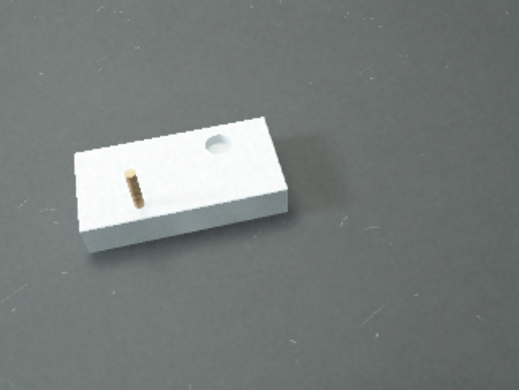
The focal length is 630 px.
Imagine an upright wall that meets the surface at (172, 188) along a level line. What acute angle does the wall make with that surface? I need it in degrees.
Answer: 90
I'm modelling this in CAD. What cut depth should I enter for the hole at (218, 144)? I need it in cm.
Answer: 0.6
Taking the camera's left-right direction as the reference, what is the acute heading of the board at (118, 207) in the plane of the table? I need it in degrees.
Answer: 13
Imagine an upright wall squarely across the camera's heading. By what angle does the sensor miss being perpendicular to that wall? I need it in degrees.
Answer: 38
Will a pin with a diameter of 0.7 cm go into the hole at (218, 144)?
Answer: yes
